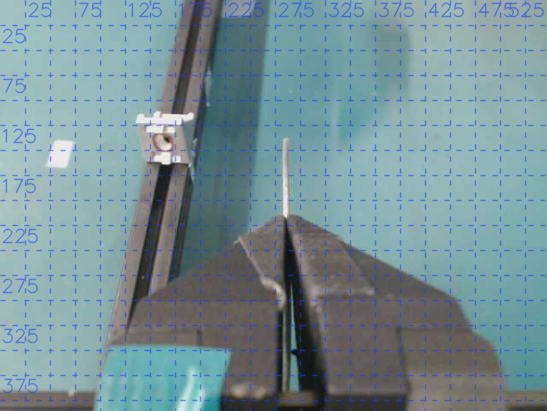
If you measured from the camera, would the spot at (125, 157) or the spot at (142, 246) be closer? spot at (142, 246)
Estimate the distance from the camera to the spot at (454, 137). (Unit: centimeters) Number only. 31.4
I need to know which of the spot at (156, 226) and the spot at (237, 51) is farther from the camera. spot at (237, 51)
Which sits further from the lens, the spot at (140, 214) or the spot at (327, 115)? spot at (327, 115)
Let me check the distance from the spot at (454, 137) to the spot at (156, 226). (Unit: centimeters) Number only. 17.7
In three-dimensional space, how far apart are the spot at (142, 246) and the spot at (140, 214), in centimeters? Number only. 1.6
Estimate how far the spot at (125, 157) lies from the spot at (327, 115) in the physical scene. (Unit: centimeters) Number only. 11.7
